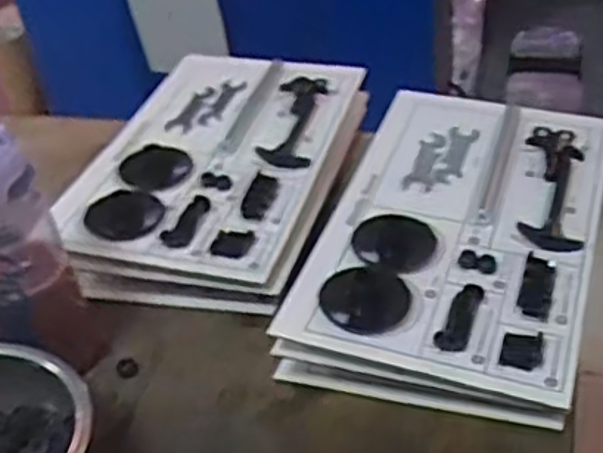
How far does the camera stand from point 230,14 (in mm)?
1953

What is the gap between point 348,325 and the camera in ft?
2.039

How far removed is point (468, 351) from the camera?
60.4cm

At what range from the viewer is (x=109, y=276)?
0.761 meters

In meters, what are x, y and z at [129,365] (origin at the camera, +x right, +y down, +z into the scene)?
(-0.140, 0.114, 0.697)

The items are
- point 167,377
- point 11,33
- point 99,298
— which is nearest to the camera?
point 167,377

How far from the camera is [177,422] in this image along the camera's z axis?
0.657m

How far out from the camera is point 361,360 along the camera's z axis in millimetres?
607

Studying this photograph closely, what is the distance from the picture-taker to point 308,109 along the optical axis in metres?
0.905

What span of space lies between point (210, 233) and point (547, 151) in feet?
1.087

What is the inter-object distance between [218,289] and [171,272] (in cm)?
4.5

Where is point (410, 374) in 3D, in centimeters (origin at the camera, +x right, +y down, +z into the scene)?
(7.9, 10.8, 59.8)

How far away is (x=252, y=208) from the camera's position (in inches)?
31.13

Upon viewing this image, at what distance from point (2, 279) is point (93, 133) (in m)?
0.456

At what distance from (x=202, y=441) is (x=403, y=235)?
234 millimetres

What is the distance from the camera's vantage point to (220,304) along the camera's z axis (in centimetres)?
74.2

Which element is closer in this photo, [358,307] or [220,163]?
[358,307]

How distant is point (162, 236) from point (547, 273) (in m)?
0.336

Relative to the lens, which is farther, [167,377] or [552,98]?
[552,98]

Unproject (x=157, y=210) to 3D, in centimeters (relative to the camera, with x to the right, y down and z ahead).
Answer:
(-13.4, -1.5, 79.6)

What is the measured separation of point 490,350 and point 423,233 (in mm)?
135

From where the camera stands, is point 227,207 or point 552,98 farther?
point 552,98

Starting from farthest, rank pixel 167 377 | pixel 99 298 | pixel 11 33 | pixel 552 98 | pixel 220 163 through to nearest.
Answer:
pixel 552 98 > pixel 11 33 > pixel 220 163 > pixel 99 298 > pixel 167 377
